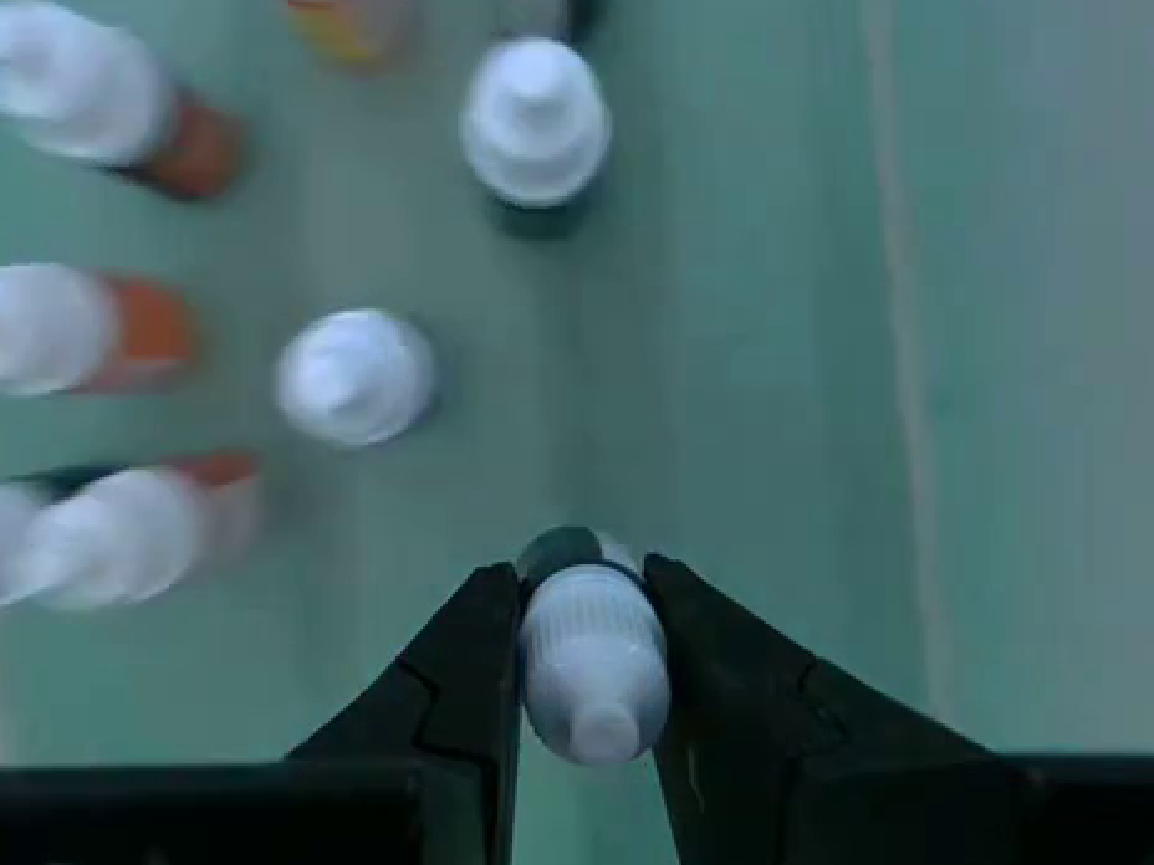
After mirroring the image horizontally, which of the two has the larger x coordinate, the small bottle near x=65, y=73 or the white cap near x=533, y=120?
A. the small bottle B. the white cap
-> A
Pushing the small bottle near x=65, y=73 from its left side in the image, would it travel toward the middle or the edge of the photo?
A. the middle B. the edge
-> A
